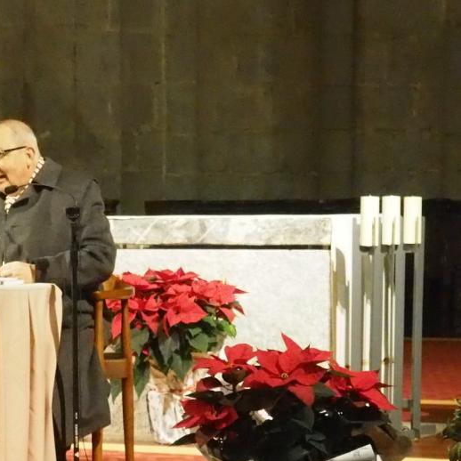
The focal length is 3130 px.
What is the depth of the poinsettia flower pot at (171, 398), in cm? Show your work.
Edges: (191, 365), (171, 444)
Physical size ≈ 32.6 cm
Apparent size = √((191 - 171)² + (444 - 365)²) = 81 px
Distance from the camera = focal length · physical size / apparent size = 3130 · 32.6 / 81 = 1259.7 cm
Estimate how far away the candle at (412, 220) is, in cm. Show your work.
Edges: (412, 196), (412, 245)
Physical size ≈ 20.9 cm
Apparent size = 245 - 196 = 49 px
Distance from the camera = focal length · physical size / apparent size = 3130 · 20.9 / 49 = 1335.0 cm
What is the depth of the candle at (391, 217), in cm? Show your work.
Edges: (391, 195), (391, 245)
Physical size ≈ 20.6 cm
Apparent size = 245 - 195 = 50 px
Distance from the camera = focal length · physical size / apparent size = 3130 · 20.6 / 50 = 1289.6 cm
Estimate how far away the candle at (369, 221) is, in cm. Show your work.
Edges: (370, 195), (369, 247)
Physical size ≈ 21.0 cm
Apparent size = √((370 - 369)² + (247 - 195)²) = 52 px
Distance from the camera = focal length · physical size / apparent size = 3130 · 21.0 / 52 = 1264.0 cm
